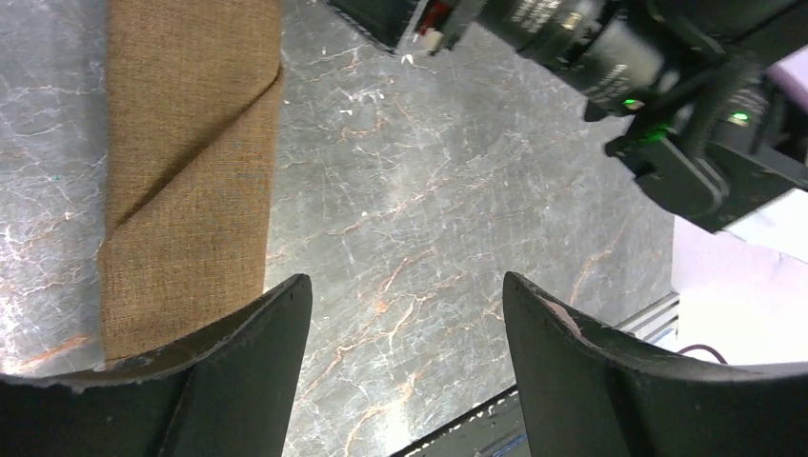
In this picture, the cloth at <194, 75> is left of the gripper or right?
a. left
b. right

a. left

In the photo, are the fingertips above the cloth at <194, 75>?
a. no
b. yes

a. no

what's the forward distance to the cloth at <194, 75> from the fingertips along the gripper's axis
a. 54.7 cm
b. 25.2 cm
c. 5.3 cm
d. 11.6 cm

d. 11.6 cm

